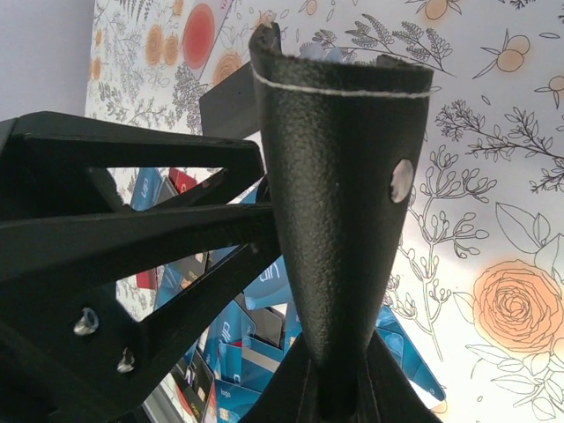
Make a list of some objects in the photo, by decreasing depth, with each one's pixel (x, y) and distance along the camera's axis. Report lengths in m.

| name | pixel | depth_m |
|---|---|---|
| black box | [229, 109] | 0.295 |
| blue card packet | [230, 355] | 0.294 |
| blue card packet | [234, 401] | 0.285 |
| blue card packet | [261, 359] | 0.268 |
| blue card packet | [271, 287] | 0.262 |
| blue card packet | [293, 328] | 0.246 |
| blue card packet | [413, 367] | 0.193 |

